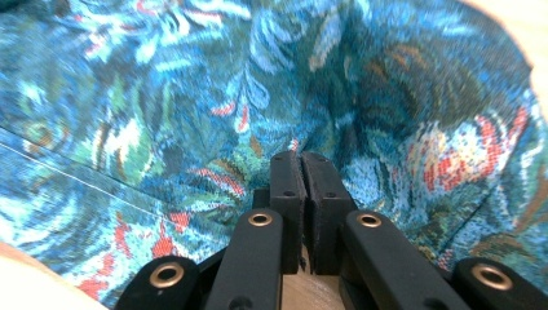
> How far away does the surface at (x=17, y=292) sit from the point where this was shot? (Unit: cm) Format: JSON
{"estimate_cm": 10.7}
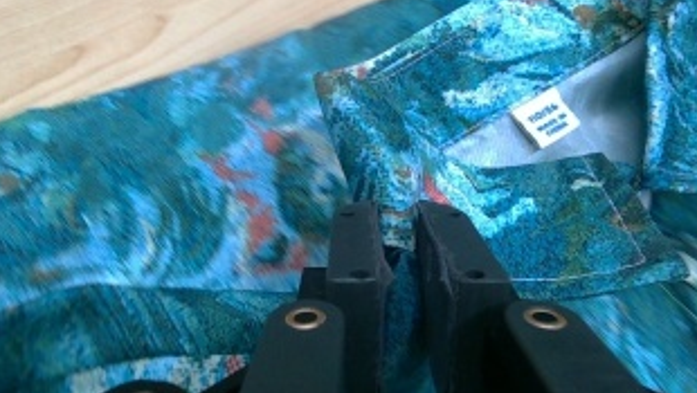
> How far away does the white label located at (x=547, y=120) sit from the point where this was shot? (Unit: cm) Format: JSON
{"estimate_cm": 13.3}
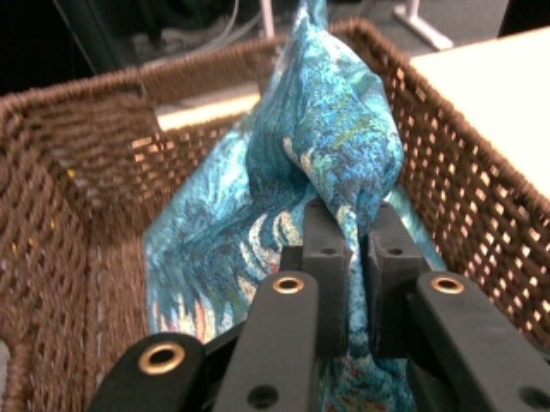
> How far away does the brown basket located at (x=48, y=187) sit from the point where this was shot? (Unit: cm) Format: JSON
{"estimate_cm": 26.6}
